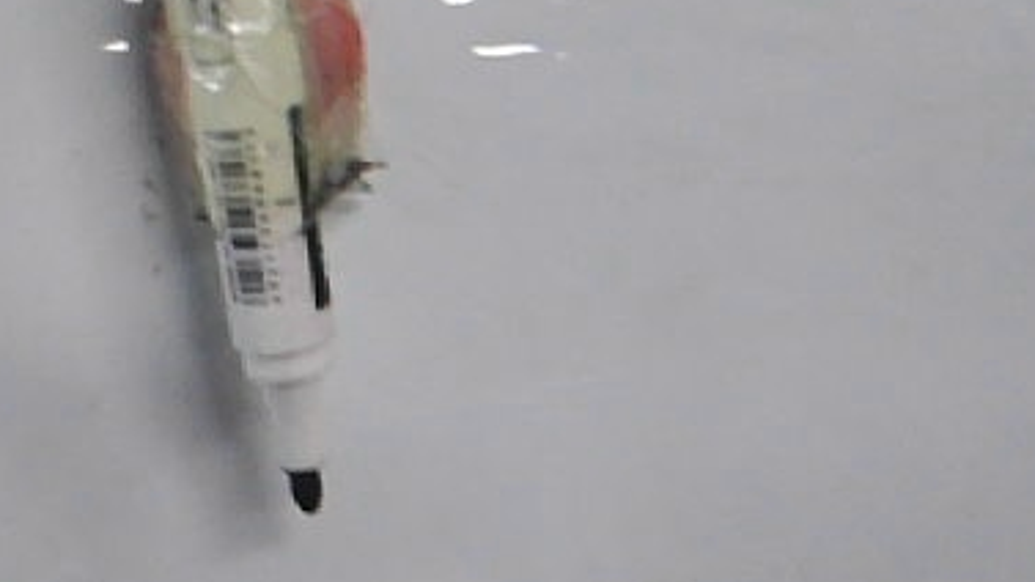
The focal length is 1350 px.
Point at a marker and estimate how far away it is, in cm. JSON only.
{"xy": [234, 64], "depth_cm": 17.5}
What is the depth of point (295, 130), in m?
0.18
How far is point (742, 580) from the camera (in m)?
0.24
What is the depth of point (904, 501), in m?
0.24
